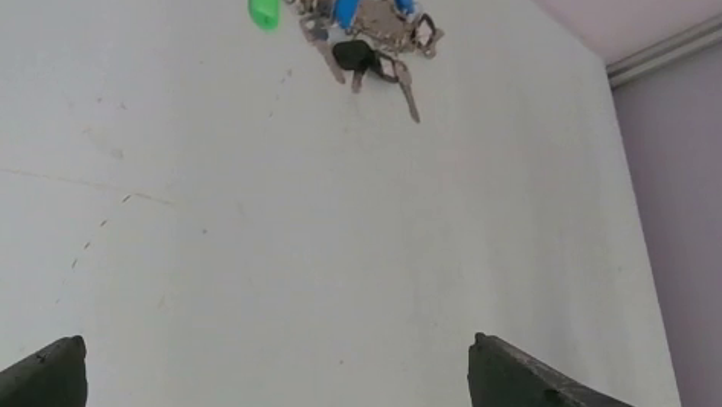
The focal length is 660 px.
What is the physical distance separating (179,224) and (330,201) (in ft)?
0.408

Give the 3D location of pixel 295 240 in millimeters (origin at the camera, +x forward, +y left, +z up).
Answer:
(397, 41, -23)

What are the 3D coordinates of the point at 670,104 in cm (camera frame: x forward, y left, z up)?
(97.2, -42.0, 13.3)

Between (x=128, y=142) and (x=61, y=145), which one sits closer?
(x=61, y=145)

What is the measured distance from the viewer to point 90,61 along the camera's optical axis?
32.4 cm

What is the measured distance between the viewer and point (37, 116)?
29.2cm

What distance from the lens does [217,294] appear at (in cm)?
33.8

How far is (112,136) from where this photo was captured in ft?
1.048

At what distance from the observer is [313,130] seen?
0.445 meters

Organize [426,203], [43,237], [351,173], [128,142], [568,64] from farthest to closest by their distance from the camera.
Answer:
[568,64]
[426,203]
[351,173]
[128,142]
[43,237]

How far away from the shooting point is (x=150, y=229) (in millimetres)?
319

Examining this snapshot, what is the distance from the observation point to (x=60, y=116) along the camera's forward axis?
300mm

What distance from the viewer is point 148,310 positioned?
0.303 meters

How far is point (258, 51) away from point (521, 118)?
366 mm

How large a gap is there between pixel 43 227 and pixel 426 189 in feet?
1.042

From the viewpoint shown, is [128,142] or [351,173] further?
[351,173]

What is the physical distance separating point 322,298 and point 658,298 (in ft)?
2.164

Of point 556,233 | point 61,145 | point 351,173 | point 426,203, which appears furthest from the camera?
point 556,233

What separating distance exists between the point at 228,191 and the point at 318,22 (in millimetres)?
178

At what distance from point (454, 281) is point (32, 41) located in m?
0.342

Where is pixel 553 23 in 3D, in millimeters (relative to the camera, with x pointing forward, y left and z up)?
(875, -235, 222)

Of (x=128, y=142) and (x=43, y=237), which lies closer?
(x=43, y=237)

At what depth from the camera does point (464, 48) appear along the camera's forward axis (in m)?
0.659
